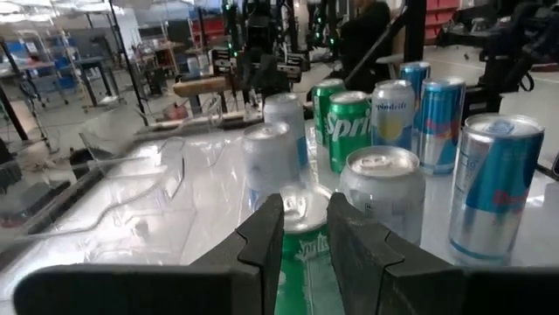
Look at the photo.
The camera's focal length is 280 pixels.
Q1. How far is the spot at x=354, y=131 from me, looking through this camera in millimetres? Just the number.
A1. 408

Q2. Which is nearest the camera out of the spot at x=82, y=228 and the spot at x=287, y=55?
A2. spot at x=82, y=228

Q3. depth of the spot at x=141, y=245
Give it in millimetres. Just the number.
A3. 356

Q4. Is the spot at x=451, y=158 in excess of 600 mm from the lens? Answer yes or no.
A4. No

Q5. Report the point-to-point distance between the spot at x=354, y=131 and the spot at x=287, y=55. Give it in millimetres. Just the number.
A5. 250

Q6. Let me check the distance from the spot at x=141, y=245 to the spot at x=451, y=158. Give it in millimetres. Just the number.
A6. 440

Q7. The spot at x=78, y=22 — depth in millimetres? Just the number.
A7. 4194

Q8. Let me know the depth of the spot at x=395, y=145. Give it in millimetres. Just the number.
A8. 433

